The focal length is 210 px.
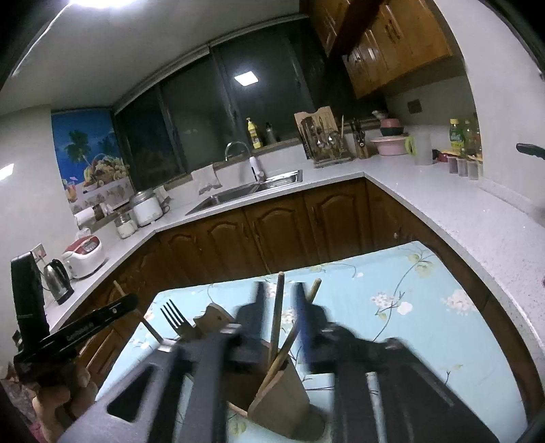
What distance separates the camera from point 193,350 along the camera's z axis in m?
0.068

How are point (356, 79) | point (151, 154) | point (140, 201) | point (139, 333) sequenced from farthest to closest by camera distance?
point (151, 154) → point (140, 201) → point (356, 79) → point (139, 333)

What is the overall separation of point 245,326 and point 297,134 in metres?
1.756

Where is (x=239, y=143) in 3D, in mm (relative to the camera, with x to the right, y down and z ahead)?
(-301, -723, 1560)

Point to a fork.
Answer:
(175,319)

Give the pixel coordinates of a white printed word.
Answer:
(80, 332)

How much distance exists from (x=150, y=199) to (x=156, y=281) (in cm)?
76.5

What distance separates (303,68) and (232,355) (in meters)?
1.980

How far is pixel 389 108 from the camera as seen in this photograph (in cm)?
137.0

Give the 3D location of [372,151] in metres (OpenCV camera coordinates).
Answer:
(0.720, -0.625, 1.386)

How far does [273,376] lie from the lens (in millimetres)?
156

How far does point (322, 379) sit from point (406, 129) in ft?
5.513

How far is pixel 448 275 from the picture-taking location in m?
0.319

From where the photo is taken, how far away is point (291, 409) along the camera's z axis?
0.169 meters

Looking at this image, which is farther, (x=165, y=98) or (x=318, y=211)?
(x=165, y=98)

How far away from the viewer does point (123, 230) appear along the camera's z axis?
1.449m

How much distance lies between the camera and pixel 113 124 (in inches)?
63.14

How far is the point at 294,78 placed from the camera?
143.6cm

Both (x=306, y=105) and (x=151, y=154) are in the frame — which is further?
(x=151, y=154)
